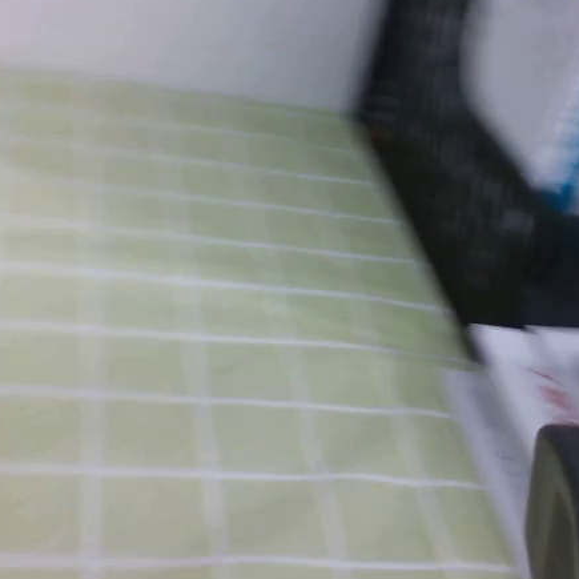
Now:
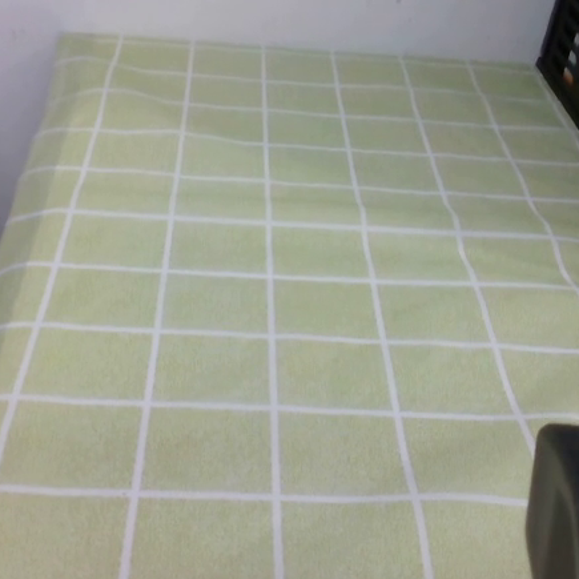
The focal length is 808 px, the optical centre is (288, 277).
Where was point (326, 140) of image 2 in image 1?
[154, 184]
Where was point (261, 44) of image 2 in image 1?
[91, 73]
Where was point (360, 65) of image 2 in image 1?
[190, 105]
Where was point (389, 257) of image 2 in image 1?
[210, 311]
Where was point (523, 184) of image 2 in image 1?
[336, 239]
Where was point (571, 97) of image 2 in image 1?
[382, 155]
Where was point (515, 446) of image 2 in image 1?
[315, 503]
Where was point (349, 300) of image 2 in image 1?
[170, 356]
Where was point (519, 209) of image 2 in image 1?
[331, 265]
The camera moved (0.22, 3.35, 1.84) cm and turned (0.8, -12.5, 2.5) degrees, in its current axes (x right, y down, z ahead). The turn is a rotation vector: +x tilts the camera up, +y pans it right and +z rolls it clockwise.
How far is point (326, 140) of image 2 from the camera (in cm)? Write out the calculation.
In image 1: (154, 184)
Lens distortion: small
With the camera's turn undone = (154, 184) rotated by (-0.8, 12.5, -2.5) degrees = (328, 199)
Parallax in y = 199 − 140 = 59 px
Pixels from centre = 199 − 277 = -78 px
Depth = (focal length × move down − pixels from centre × move ahead) ÷ parallax = (808 × 3.35 − (-78) × 1.84) ÷ 59 = (2706.8 − (-143.52)) ÷ 59 = 2850.32 ÷ 59 = 48.3 cm
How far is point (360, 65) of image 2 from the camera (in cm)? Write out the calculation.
In image 1: (190, 105)
Lens distortion: small
With the camera's turn undone = (190, 105) rotated by (-0.8, 12.5, -2.5) degrees = (360, 118)
Parallax in y = 118 − 65 = 53 px
Pixels from centre = 118 − 277 = -159 px
Depth = (focal length × move down − pixels from centre × move ahead) ÷ parallax = (808 × 3.35 − (-159) × 1.84) ÷ 53 = (2706.8 − (-292.56)) ÷ 53 = 2999.36 ÷ 53 = 56.6 cm
